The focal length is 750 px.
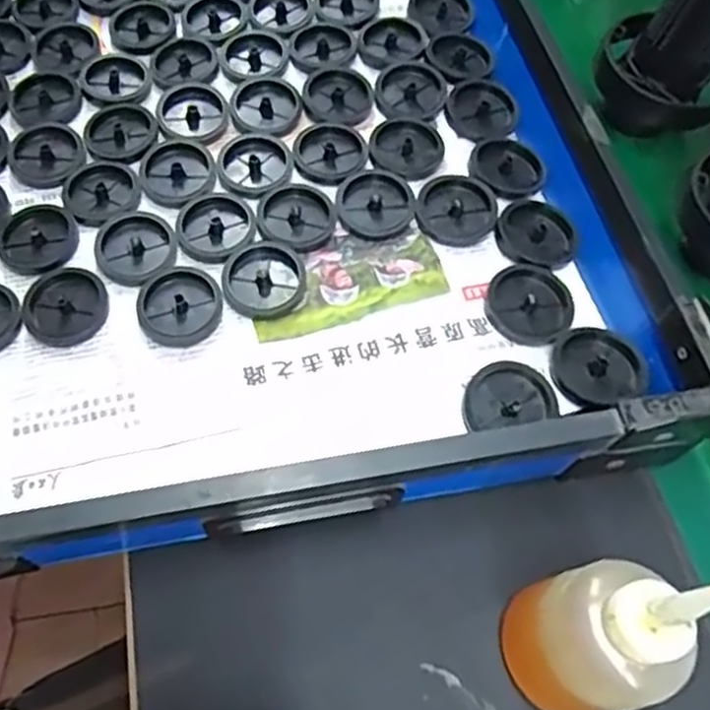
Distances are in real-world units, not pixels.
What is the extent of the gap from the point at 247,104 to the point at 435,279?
0.202m

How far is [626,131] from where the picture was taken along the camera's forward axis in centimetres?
60.6

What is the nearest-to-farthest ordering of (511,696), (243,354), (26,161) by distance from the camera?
(511,696), (243,354), (26,161)

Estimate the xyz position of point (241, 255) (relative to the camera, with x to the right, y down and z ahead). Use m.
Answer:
(-0.075, -0.066, 0.488)

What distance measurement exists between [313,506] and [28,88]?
0.386 m

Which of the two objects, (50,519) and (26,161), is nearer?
(50,519)

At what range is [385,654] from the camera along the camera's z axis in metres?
0.411

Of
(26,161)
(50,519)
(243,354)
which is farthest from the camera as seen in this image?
(26,161)

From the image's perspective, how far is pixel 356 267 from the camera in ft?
1.626

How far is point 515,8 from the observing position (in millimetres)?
542

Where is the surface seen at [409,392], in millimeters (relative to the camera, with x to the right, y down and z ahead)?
(31, 21, 456)

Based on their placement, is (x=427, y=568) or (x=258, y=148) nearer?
(x=427, y=568)

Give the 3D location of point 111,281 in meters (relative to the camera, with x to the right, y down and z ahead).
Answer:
(-0.159, -0.048, 0.476)

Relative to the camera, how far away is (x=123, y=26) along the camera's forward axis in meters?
0.581

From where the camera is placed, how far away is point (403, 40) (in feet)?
1.952

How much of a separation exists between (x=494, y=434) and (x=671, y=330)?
12.6 cm

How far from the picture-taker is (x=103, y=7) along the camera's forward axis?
0.597m

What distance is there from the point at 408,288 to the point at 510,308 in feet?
0.212

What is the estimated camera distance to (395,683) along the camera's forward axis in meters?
0.406

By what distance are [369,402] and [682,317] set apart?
0.572 ft

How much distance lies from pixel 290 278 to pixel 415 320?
8.3 cm

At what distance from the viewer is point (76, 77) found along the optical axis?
538mm

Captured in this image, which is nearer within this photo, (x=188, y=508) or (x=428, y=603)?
(x=188, y=508)
